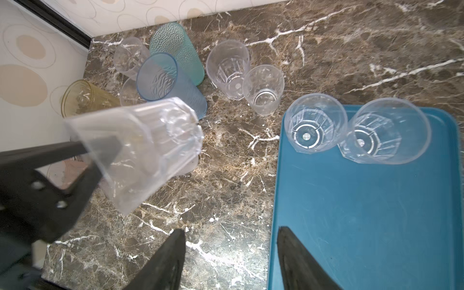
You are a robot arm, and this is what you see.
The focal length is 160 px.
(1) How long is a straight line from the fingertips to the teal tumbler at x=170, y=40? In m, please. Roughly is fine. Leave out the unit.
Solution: 0.38
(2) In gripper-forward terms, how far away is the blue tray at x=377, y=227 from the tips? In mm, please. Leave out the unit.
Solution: 124
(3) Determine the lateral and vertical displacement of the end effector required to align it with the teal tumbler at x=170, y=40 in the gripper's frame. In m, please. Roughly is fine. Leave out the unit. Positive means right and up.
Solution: (-0.13, 0.12)
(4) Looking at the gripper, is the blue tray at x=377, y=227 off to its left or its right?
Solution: right
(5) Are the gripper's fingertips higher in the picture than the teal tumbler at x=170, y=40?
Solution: no
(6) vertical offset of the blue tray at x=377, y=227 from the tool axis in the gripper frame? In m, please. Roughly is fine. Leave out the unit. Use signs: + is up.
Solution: -0.15
